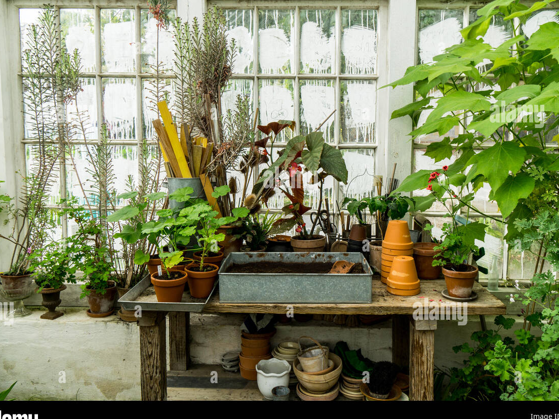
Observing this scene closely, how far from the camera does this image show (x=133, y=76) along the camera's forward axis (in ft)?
7.92

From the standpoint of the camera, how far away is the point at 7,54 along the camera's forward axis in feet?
7.86

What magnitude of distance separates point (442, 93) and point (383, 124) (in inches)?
15.3

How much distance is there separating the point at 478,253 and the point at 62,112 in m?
2.41

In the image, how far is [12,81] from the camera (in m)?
2.42

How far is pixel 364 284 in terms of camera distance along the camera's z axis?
162 cm

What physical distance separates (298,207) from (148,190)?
0.92 metres

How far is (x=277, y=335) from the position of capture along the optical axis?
2.35m

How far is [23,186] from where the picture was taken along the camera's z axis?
7.75 feet

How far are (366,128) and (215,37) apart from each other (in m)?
1.00

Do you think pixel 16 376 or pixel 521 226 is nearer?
pixel 521 226

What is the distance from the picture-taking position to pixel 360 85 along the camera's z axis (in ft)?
7.70

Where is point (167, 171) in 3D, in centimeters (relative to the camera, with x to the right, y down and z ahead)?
(-55, -19, 198)

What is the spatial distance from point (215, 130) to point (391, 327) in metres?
1.51

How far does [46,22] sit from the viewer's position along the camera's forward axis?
231 cm

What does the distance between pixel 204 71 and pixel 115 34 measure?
74 cm

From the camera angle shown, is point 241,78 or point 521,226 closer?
point 521,226

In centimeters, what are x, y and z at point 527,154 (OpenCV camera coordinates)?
(96, -21, 150)

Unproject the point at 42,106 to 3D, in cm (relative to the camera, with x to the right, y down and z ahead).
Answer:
(-142, -62, 241)

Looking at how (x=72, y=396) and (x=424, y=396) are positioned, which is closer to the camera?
(x=424, y=396)

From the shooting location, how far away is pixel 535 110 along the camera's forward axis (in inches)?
49.5
